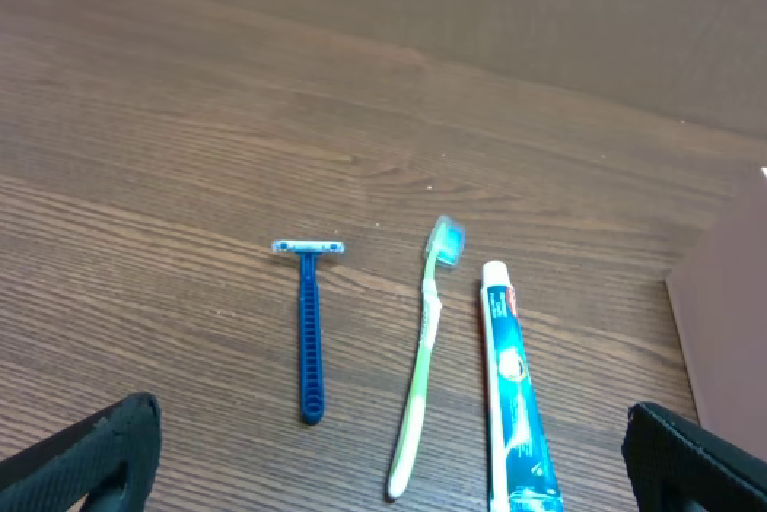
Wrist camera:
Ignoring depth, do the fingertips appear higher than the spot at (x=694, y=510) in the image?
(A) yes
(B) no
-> A
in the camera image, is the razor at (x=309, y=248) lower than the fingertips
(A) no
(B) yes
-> A
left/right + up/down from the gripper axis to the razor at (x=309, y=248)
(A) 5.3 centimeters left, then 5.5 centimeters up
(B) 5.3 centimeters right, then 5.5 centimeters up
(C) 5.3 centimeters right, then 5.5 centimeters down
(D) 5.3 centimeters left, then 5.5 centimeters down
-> D
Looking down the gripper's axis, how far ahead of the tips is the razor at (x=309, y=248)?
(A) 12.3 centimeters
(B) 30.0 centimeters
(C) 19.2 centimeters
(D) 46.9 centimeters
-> C
